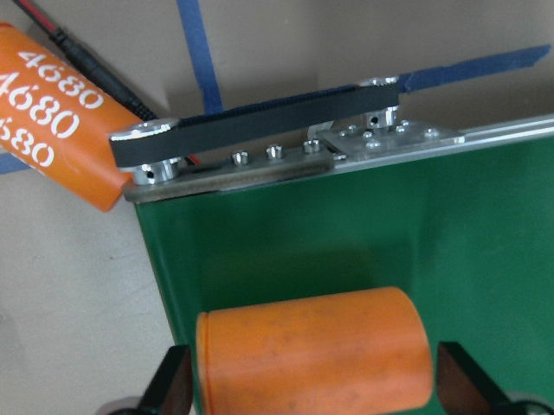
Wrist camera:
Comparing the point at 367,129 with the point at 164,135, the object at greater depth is the point at 367,129.
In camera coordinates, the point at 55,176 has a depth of 0.172 meters.
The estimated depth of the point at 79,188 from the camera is 0.175 meters.
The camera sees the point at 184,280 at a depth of 0.164 meters.
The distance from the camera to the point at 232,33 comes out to 0.200 meters.
